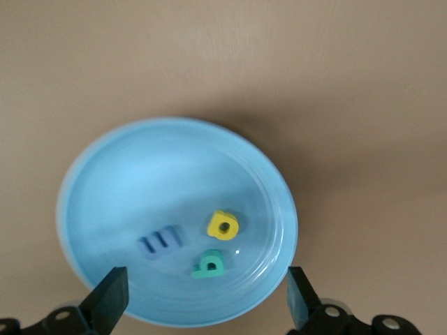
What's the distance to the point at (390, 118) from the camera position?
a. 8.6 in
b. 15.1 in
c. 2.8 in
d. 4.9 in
a

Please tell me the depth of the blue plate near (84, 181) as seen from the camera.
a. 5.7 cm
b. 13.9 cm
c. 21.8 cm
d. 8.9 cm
c

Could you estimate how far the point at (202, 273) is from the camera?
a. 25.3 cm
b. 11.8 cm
a

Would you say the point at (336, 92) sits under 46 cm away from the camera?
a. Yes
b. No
a

